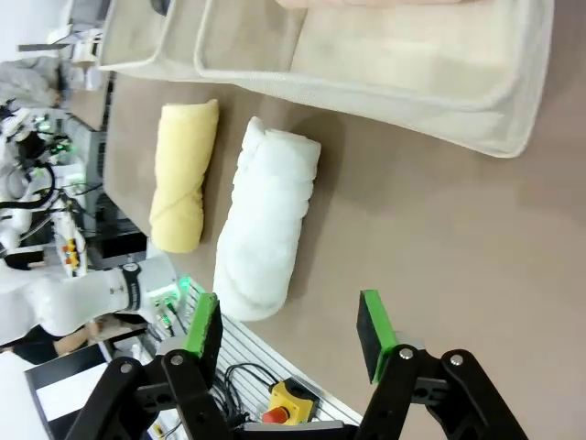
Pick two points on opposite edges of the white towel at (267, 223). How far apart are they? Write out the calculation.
Actual size ≈ 7.4 cm
Opposite edges: (228, 214), (300, 231)
Apparent size = √((300 - 228)² + (231 - 214)²) = 74 px
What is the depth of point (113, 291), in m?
0.720
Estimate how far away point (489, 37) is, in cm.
21.0
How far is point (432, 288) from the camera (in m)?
0.278
